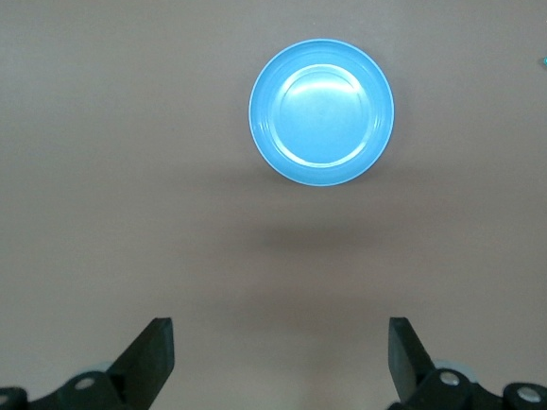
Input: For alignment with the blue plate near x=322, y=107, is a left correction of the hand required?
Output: no
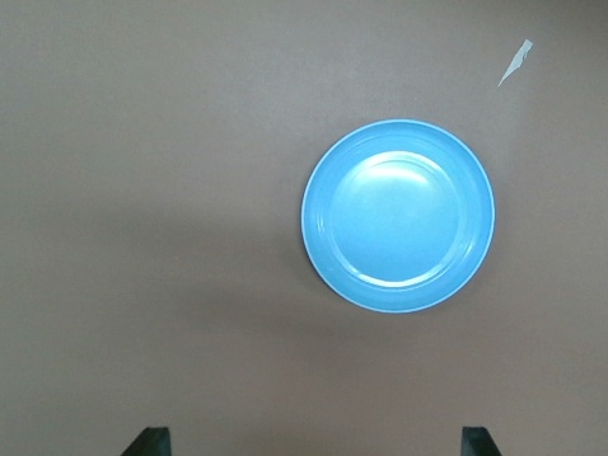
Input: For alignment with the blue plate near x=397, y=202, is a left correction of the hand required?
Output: no
